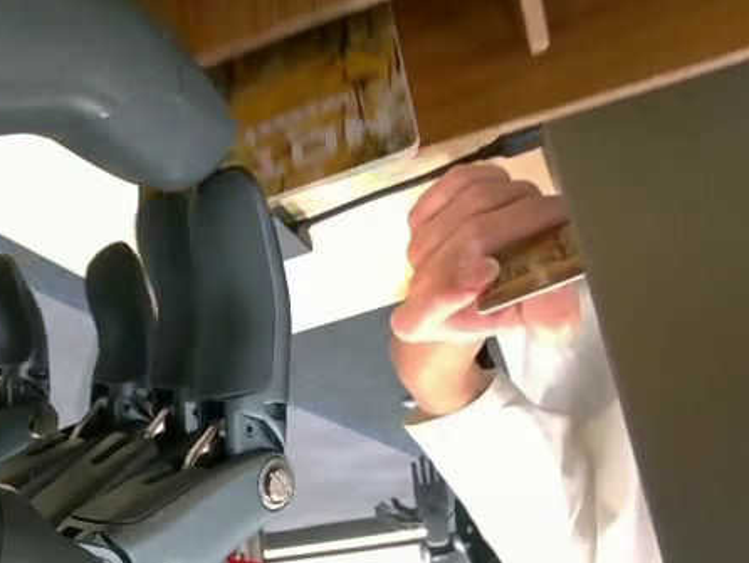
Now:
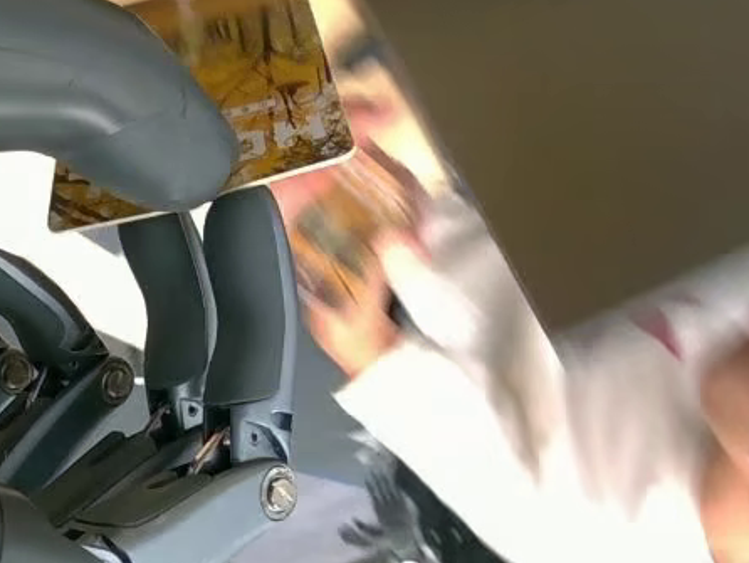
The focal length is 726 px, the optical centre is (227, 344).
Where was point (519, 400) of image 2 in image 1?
[591, 462]
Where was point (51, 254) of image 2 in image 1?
hidden
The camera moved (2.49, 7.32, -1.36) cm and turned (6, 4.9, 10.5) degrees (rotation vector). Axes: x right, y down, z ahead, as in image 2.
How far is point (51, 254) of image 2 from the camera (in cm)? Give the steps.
In image 1: hidden, so can't triangulate
Depth by eye ≈ 49.9 cm
